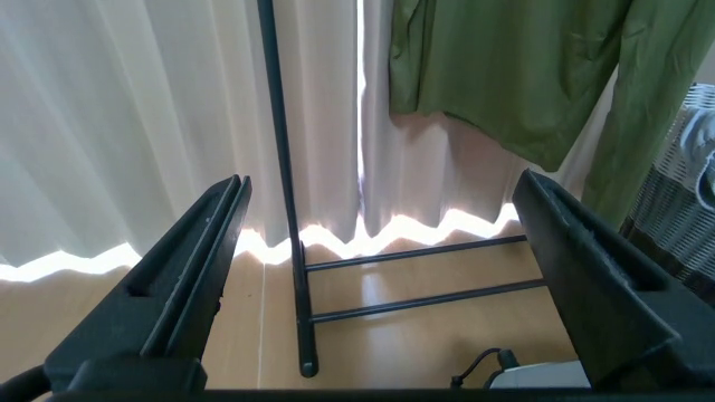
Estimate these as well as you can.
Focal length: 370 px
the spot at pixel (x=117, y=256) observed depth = 40 inches
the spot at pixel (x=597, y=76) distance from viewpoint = 22 inches
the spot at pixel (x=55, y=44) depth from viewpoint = 27 inches
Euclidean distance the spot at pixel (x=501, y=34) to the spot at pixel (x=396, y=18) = 9 inches
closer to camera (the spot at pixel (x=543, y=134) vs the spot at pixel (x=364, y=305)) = the spot at pixel (x=543, y=134)
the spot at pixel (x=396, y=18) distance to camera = 29 inches
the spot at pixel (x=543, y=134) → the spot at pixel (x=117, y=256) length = 43 inches
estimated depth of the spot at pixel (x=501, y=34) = 25 inches
